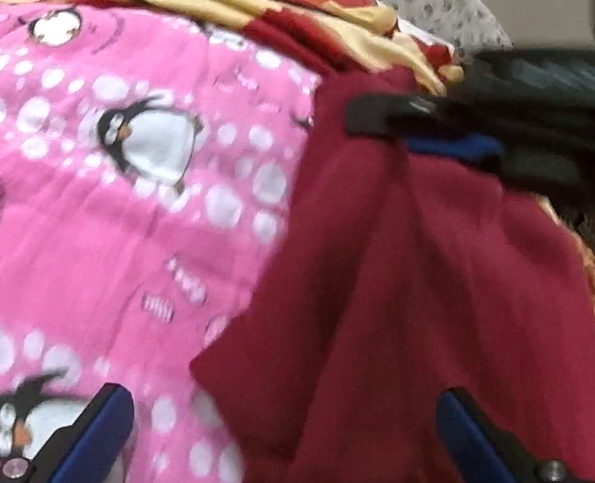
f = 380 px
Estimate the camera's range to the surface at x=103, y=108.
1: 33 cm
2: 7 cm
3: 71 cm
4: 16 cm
4

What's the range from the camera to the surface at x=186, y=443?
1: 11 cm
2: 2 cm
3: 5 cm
1

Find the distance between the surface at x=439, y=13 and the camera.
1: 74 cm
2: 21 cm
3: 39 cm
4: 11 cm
1

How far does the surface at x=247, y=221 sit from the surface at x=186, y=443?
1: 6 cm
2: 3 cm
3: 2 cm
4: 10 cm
4

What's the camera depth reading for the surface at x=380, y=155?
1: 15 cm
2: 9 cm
1

